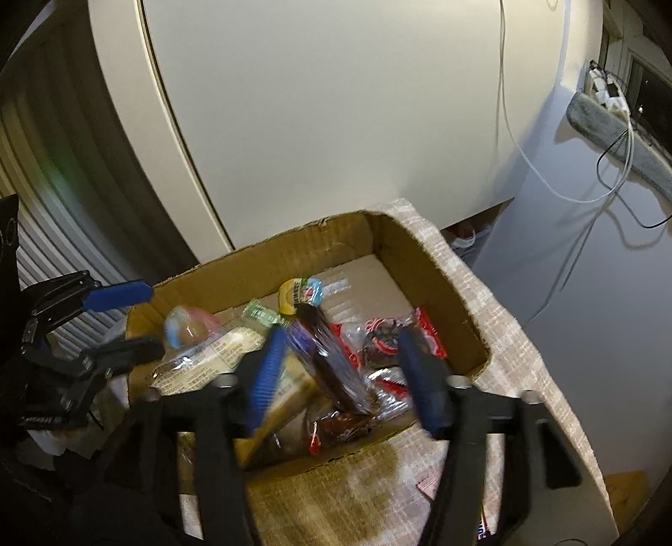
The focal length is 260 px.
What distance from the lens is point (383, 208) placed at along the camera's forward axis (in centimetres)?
32.4

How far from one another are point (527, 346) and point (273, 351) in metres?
0.247

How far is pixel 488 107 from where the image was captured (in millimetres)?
279

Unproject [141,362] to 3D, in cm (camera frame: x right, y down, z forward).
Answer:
(-11.3, 5.3, 11.4)

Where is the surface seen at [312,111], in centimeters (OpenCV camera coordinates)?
(-2.2, -15.0, 21.0)

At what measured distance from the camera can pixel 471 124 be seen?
29.7 centimetres

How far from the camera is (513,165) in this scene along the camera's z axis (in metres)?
0.421

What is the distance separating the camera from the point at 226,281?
22.6cm

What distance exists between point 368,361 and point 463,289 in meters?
0.136

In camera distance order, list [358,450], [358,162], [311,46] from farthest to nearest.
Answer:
1. [358,162]
2. [311,46]
3. [358,450]

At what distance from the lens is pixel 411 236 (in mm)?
214

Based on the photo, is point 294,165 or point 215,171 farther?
point 294,165

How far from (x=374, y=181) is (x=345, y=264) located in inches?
4.76

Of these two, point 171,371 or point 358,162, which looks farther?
point 358,162

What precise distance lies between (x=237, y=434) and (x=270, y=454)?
0.146m

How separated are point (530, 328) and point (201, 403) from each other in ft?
2.781

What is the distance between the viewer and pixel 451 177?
0.372 m

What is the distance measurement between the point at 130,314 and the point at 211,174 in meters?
0.151

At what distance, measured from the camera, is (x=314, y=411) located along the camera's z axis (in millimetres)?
155

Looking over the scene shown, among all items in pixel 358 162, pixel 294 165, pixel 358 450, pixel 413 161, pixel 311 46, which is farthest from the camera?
pixel 413 161

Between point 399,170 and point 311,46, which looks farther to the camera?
point 399,170

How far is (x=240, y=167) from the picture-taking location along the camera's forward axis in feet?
0.727

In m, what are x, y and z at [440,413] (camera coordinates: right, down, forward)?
(0.030, 0.040, 0.062)
